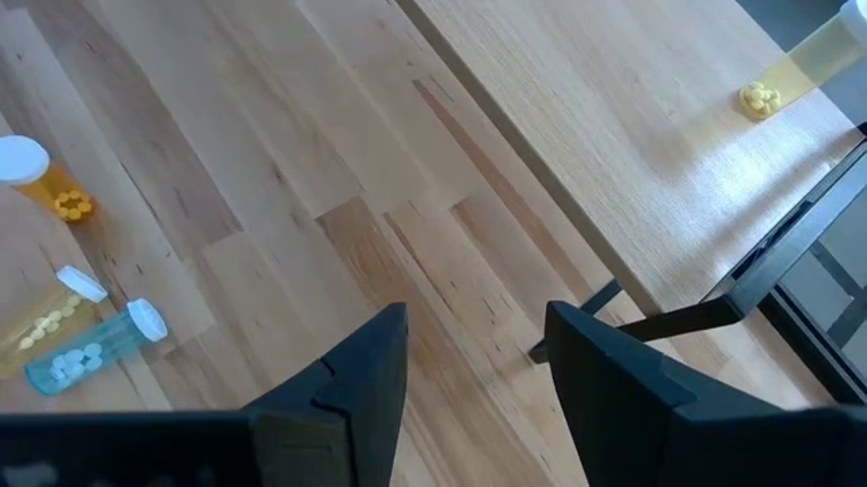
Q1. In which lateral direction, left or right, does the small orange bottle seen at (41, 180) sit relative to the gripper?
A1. Easy: left.

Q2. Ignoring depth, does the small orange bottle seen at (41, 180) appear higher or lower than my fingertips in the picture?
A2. The small orange bottle seen at (41, 180) is higher in the picture.

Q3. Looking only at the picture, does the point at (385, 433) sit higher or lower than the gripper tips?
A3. In the picture, the point at (385, 433) appears lower than the gripper tips.

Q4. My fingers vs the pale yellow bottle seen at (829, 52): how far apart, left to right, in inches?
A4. 6.7 in right.

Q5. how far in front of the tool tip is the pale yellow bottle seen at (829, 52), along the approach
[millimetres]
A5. The pale yellow bottle seen at (829, 52): 127 mm.

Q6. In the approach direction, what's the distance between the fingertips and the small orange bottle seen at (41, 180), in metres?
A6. 0.145 m more.

